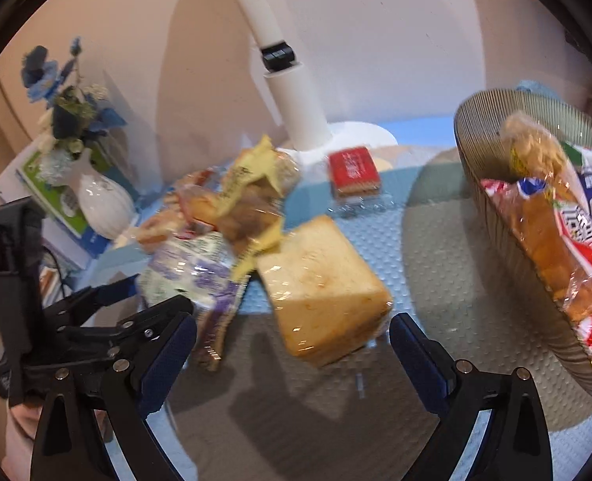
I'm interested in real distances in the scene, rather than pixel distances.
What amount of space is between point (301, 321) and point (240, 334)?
6.4 cm

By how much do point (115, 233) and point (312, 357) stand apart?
38.8 centimetres

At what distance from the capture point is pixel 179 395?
0.132m

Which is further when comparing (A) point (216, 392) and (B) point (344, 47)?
(B) point (344, 47)

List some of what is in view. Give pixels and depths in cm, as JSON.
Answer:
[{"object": "ribbed bowl", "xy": [485, 140], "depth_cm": 10.2}, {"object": "wrapped bread block", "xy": [324, 286], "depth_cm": 11.4}, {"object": "red pack", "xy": [353, 172], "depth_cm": 17.3}]

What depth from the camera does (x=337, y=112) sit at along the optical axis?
0.280 meters

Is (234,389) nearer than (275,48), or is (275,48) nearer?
(234,389)

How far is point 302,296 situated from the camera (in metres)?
0.115

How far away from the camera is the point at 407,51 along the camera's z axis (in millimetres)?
196

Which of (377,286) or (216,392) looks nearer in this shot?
(377,286)

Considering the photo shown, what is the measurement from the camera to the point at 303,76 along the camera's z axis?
0.653 ft

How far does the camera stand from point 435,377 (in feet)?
0.199

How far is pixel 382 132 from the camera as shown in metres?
0.236

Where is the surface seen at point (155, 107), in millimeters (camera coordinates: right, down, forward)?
(-221, -213, 297)

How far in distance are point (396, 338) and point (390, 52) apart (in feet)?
0.956

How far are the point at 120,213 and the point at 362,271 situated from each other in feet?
1.271

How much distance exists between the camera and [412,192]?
16.2 cm

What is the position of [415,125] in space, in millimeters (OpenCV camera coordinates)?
(149, -144, 251)
